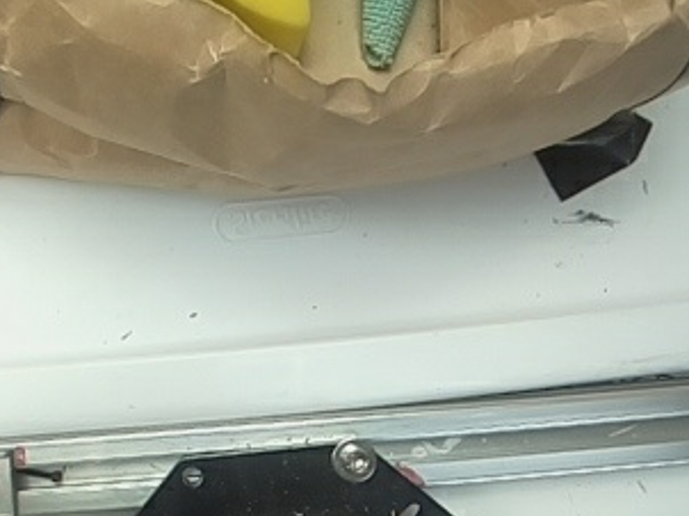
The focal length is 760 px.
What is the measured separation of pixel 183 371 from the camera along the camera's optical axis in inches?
11.08

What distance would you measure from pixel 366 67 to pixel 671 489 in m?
0.20

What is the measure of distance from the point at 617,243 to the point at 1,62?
0.771 feet

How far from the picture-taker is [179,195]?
0.29 metres

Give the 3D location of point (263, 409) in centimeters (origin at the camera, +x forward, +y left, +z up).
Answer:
(28.3, 2.9, -5.7)

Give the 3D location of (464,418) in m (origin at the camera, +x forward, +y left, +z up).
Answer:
(0.295, -0.046, -0.061)

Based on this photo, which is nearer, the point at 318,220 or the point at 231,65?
the point at 231,65

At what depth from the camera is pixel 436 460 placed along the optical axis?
29.1 centimetres

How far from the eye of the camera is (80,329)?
0.28 meters

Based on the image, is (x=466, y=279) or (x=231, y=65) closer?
(x=231, y=65)

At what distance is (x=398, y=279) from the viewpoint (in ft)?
0.98

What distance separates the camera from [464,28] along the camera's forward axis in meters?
0.31

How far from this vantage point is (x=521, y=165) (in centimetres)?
31.1

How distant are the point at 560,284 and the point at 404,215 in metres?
0.07

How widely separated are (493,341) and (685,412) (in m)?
0.08

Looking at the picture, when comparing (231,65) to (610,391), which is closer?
(231,65)

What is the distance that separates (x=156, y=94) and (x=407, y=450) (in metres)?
0.17

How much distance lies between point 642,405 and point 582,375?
2.6 centimetres

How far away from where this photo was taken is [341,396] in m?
0.29

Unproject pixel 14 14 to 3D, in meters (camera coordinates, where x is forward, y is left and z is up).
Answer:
(0.167, 0.074, 0.056)

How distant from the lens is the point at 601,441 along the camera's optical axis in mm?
301
